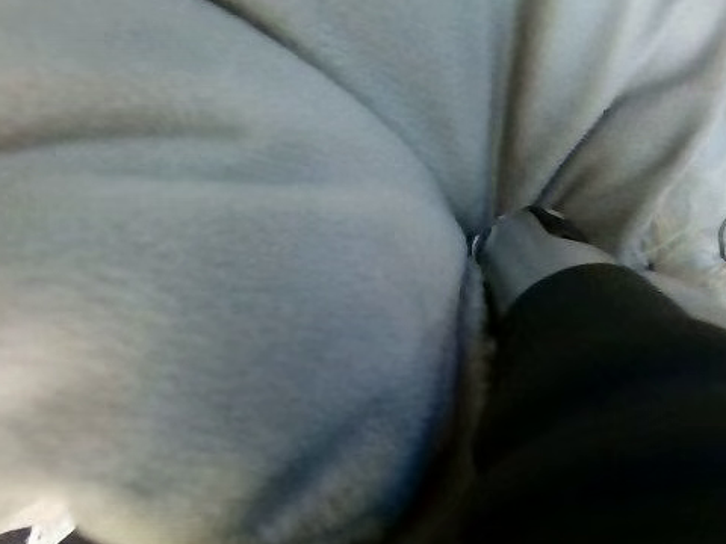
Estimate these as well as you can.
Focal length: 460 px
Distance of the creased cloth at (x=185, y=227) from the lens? ~0.058 meters
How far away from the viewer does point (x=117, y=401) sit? ~0.054 meters
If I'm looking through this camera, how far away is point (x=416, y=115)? ~0.077 meters
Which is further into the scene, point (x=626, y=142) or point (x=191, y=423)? point (x=626, y=142)
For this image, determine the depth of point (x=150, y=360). ~0.055 meters
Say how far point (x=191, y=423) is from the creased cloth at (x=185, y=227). ~0.024 meters
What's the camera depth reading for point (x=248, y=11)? ~0.068 meters
